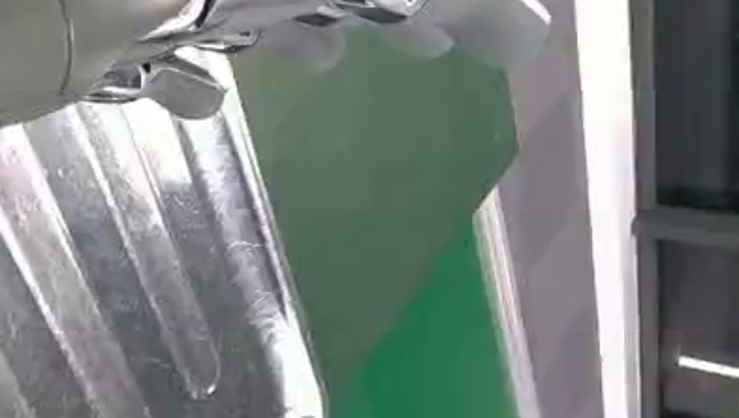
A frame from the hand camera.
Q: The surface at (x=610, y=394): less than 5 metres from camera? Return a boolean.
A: true
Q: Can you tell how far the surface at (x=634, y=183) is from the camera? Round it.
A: I'd estimate 2.5 metres.
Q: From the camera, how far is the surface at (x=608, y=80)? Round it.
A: Looks like 2.4 metres.
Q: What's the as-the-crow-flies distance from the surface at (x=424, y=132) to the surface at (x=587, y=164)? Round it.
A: Somewhere around 2.0 metres.
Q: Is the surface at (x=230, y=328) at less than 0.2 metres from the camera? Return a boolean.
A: false
